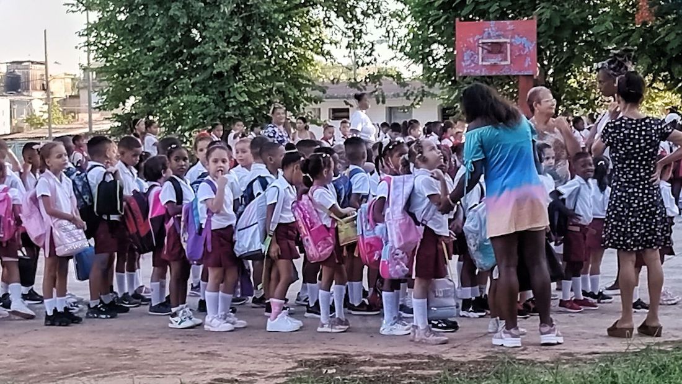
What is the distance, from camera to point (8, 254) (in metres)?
9.02

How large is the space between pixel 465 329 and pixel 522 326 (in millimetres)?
445

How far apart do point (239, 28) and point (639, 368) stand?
1655cm

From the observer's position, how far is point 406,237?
7.23 m

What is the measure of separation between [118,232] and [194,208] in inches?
49.0

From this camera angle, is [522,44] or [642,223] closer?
[642,223]

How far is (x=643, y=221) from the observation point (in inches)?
270

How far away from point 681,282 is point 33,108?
67100 mm

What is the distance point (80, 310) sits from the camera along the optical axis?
923cm

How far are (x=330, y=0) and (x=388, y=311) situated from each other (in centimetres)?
1577

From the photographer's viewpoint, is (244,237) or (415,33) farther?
(415,33)

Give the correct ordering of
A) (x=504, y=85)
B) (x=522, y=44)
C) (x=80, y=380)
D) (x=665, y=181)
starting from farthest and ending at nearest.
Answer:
1. (x=504, y=85)
2. (x=522, y=44)
3. (x=665, y=181)
4. (x=80, y=380)

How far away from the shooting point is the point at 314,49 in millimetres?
22578

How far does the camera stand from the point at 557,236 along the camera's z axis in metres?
8.49

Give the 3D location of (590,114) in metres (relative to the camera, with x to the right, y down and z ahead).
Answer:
(5.73, -1.78, 22.41)

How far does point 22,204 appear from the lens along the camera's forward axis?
28.5 ft

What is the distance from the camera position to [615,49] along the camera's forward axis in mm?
17453

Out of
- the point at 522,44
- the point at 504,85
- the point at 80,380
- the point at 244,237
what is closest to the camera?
the point at 80,380

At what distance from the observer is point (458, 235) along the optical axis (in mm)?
8312

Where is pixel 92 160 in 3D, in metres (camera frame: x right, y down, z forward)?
(-2.30, -0.29, 9.02)

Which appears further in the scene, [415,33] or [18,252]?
[415,33]

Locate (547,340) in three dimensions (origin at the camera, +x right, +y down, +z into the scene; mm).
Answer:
(1428, 1031, 6766)

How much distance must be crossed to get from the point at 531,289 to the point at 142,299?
171 inches
